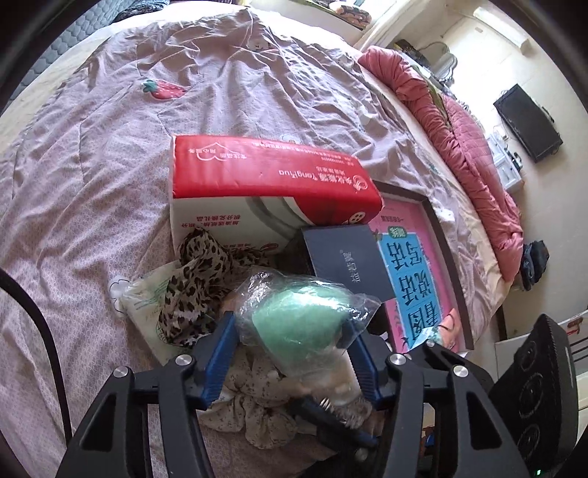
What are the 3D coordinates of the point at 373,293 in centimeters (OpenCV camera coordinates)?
(6.8, 3.0, 17.6)

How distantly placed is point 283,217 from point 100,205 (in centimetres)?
17.3

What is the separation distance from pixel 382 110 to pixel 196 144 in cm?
61.5

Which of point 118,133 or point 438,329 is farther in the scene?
point 438,329

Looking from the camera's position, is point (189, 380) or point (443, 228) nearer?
point (189, 380)

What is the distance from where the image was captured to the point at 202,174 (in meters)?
0.125

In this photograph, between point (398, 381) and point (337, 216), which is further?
point (337, 216)

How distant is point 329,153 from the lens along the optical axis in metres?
0.195

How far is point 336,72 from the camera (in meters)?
0.505

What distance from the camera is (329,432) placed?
92 millimetres

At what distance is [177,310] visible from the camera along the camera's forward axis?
0.118 m

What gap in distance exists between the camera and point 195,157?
0.129m

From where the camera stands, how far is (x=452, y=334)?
10.83 inches

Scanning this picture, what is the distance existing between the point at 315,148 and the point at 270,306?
0.495 ft

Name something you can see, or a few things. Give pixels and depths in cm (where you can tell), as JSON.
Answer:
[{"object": "floral scrunchie", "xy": [254, 408], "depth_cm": 13.9}, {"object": "clear bag", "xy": [298, 324]}, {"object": "pink framed board", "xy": [415, 279], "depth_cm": 29.8}, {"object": "pale packet", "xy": [142, 305], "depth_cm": 12.9}, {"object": "rolled pink quilt", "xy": [474, 154]}, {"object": "dark blue box", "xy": [346, 261], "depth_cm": 17.8}]

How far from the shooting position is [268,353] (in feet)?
0.338

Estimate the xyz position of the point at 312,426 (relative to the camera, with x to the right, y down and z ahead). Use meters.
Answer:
(0.016, 0.136, 0.144)

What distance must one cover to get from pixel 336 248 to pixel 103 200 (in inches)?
8.62
